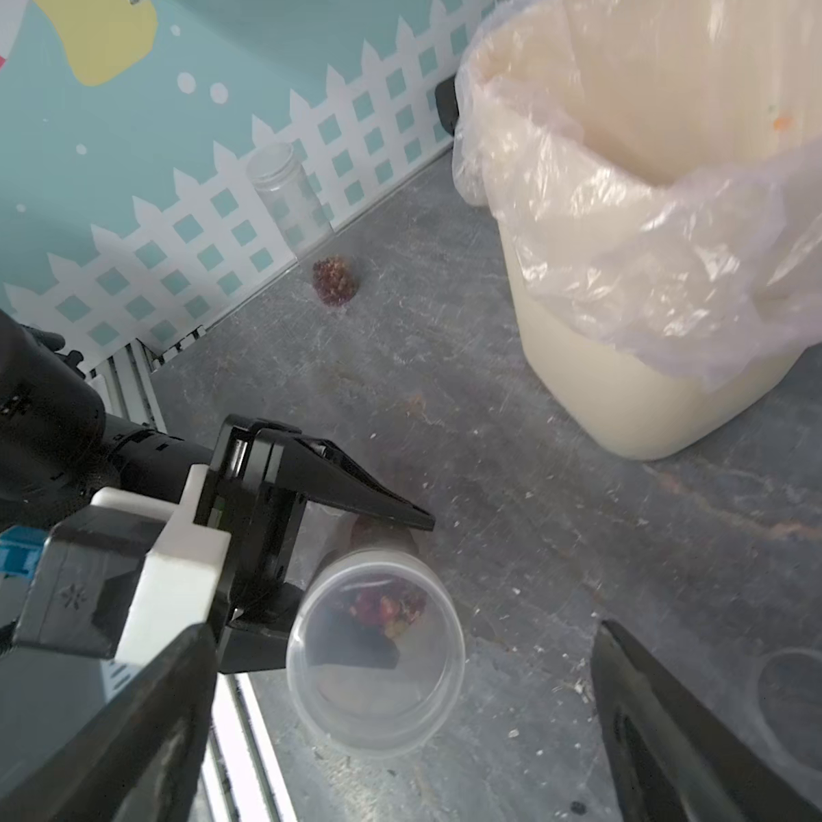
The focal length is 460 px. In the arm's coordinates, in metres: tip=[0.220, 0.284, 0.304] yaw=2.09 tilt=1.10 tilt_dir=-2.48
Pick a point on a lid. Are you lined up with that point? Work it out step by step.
Lid: at (377, 646)
Where the gripper would land if lowered vertically: (456, 687)
Offset right in the picture ≈ -0.022 m
Offset up in the picture ≈ 0.010 m
Picture right, in the arm's axes = (cos(yaw), sin(yaw)) = (cos(2.09), sin(2.09)) = (-0.496, 0.868)
Picture up, in the arm's axes = (-sin(yaw), cos(yaw)) = (-0.868, -0.496)
Move = offset right · picture right + offset up · picture up = -0.022 · (-0.496, 0.868) + 0.010 · (-0.868, -0.496) = (0.002, -0.024) m
Target = tip + move = (0.220, 0.284) + (0.002, -0.024) = (0.222, 0.260) m
Distance to move = √(0.002² + (-0.024)²) = 0.024 m
Lined up (within 0.02 m)? 0.024 ≥ 0.02, so no
